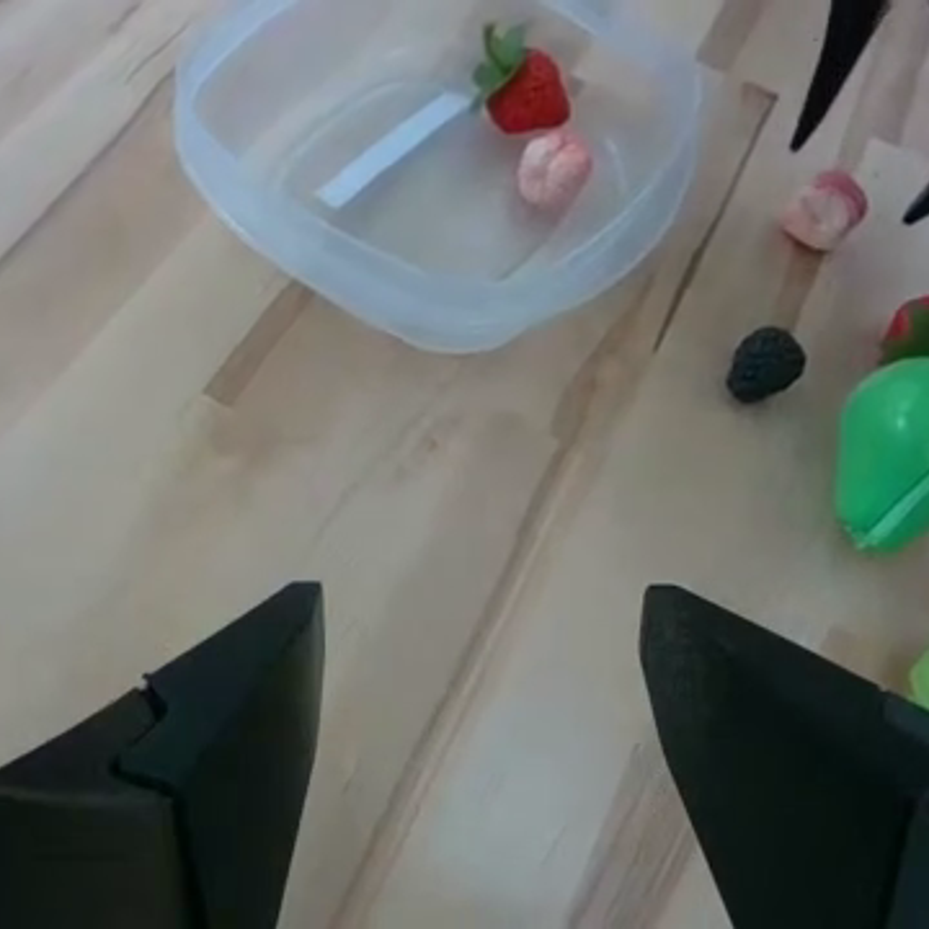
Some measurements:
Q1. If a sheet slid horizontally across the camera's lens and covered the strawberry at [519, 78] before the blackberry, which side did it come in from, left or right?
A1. left

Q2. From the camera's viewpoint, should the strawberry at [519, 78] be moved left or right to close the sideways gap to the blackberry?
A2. right

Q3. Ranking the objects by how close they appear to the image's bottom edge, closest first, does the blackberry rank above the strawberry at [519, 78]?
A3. yes

